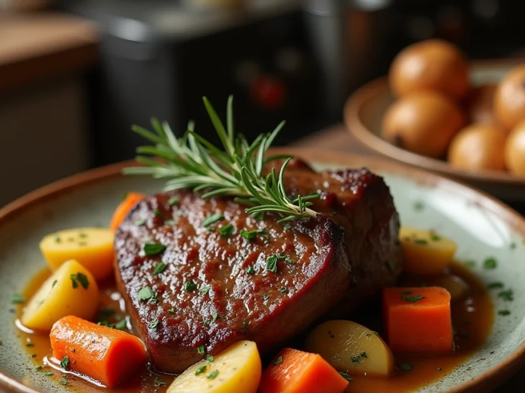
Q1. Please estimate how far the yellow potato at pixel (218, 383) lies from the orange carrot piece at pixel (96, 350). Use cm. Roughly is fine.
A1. Roughly 6cm.

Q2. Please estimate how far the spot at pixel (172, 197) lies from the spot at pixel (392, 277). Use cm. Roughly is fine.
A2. Roughly 11cm.

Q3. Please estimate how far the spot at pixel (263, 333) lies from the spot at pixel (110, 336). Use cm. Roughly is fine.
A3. Roughly 6cm.

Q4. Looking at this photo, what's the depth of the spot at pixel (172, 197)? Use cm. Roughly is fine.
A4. I'd estimate 52cm.

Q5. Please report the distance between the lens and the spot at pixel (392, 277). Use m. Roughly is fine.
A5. I'd say 0.50m.

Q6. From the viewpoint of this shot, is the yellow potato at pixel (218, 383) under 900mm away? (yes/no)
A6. yes

